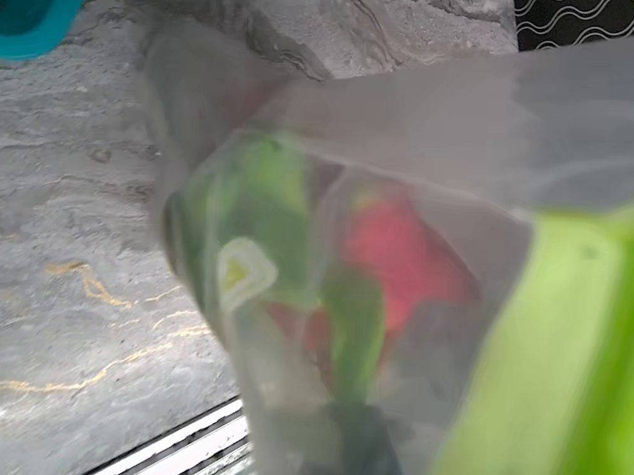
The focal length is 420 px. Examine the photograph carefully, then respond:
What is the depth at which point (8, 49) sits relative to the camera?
0.259 metres

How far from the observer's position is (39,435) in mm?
385

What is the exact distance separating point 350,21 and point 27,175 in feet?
1.203

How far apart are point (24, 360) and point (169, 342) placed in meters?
0.108

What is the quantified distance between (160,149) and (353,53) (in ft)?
0.831

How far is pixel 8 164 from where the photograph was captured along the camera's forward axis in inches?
13.92

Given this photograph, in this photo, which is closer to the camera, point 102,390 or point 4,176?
point 4,176

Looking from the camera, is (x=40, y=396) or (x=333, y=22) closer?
(x=40, y=396)

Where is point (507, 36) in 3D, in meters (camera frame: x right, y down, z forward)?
(0.320, -0.316, 0.650)

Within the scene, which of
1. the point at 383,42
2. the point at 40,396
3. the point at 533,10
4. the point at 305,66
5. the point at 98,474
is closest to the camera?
the point at 40,396

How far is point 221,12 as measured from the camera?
16.61 inches

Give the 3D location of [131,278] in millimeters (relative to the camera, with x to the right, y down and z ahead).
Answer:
(-165, 32, 405)

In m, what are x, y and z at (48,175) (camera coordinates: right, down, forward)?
(-0.218, -0.050, 0.367)

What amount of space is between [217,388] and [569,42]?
70.4 centimetres

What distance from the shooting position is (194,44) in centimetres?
41.1

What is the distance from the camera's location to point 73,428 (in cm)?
39.7

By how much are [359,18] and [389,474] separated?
1.572 feet

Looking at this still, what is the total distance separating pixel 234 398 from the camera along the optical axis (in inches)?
18.41

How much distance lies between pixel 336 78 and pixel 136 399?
1.229ft

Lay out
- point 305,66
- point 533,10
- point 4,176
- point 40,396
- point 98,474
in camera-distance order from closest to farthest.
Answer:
1. point 4,176
2. point 40,396
3. point 98,474
4. point 305,66
5. point 533,10

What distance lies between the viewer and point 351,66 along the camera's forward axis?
1.649 feet

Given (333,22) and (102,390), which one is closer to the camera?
(102,390)

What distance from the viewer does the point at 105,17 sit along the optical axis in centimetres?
37.3
